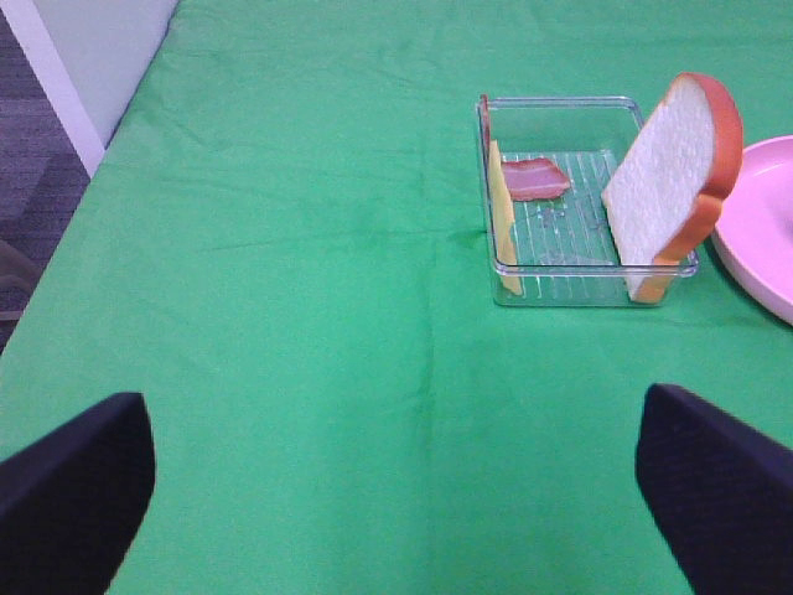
**Which appears later when sweeping across the photo from right to left, the crust at x=727, y=129 or the bacon at x=533, y=179?**
The bacon

**Would moving the crust at x=727, y=129 leftward in the camera view bring it horizontally closer to the bacon at x=533, y=179?**
Yes

**Pulling the plate at x=752, y=236 to centre it in the picture: is the trailing edge its left or right side?**
Right

